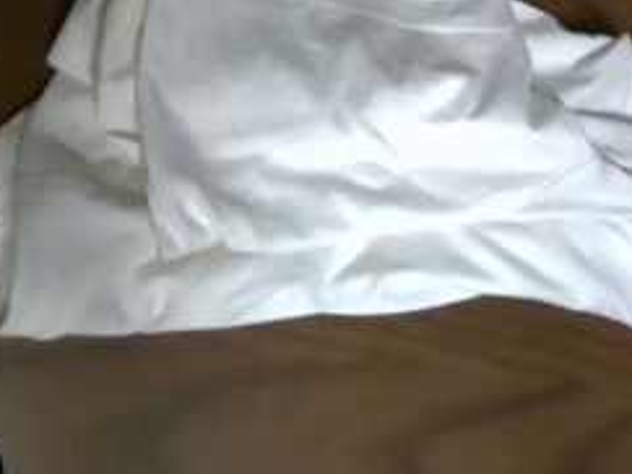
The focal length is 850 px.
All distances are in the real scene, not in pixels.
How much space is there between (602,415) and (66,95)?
0.946 feet

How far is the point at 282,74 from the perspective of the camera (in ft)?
1.06

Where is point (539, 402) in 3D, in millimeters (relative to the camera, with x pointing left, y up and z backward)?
(-107, -79, -400)

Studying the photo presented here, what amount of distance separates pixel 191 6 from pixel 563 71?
0.551 feet

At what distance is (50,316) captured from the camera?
1.002 ft

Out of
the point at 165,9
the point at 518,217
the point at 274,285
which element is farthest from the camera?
the point at 518,217

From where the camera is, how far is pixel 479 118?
0.34m

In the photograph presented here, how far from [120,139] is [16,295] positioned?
0.06m

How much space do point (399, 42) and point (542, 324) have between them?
0.15 m

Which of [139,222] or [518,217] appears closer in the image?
[139,222]

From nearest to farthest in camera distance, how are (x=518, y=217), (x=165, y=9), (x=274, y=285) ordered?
(x=165, y=9) → (x=274, y=285) → (x=518, y=217)

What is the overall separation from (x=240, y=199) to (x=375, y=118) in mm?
63

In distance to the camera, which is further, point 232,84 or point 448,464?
point 448,464

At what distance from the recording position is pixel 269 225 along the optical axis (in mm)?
332

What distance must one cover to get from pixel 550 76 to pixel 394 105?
0.08 metres

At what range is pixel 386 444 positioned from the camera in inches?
14.72

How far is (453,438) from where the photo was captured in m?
0.39

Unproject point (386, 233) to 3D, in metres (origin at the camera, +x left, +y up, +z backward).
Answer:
(-0.030, 0.002, -0.352)

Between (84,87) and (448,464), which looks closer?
(84,87)

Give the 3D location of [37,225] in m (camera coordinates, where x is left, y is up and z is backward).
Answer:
(0.093, 0.005, -0.296)

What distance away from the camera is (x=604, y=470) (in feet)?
1.36

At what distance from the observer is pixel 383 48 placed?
34.2cm

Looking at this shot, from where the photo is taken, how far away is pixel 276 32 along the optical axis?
32.6cm
